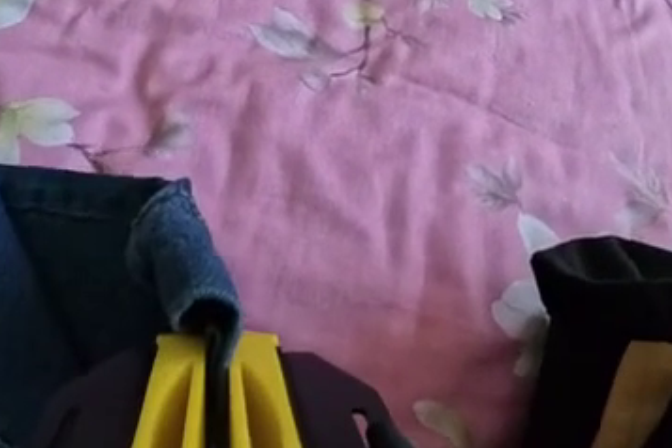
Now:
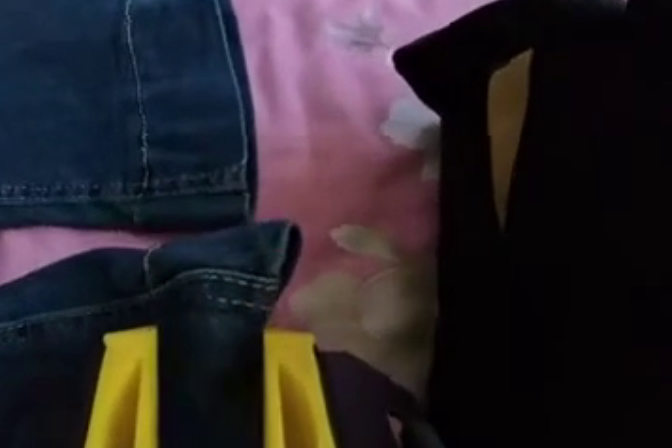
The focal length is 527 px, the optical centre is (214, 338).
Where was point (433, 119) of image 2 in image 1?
[543, 314]
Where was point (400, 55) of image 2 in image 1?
[540, 257]
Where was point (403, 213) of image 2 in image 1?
[485, 402]
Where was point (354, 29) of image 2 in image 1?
[496, 178]
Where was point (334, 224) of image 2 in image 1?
[419, 397]
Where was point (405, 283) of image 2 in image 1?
out of view
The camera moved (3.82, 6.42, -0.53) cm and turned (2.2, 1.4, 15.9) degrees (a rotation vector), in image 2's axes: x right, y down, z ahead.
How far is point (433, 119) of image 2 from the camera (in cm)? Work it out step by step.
Match in image 1: (543, 314)
Lens distortion: too large to triangulate
Estimated depth ≈ 24.8 cm
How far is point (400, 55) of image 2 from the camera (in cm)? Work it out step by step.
Match in image 1: (540, 257)
Lens distortion: too large to triangulate
Estimated depth ≈ 21.0 cm
